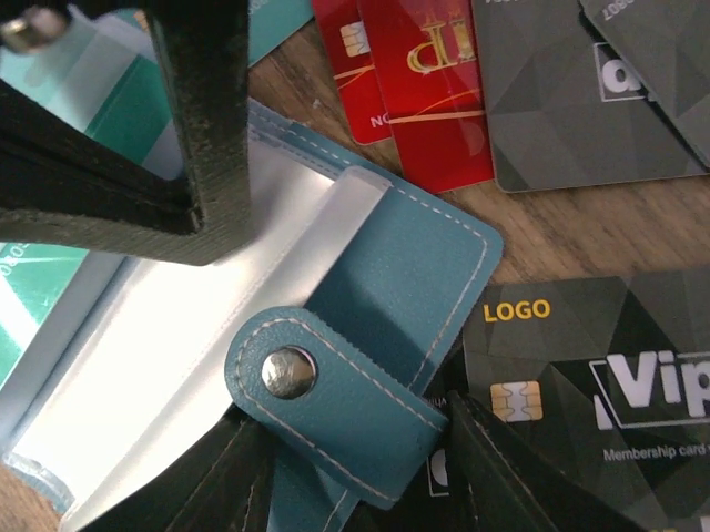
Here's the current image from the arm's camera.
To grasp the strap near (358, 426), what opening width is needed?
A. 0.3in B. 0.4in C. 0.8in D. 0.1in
C

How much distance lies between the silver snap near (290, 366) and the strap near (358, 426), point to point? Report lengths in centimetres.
1.7cm

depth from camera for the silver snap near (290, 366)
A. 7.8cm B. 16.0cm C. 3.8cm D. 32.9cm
A

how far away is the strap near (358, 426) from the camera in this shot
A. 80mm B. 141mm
A

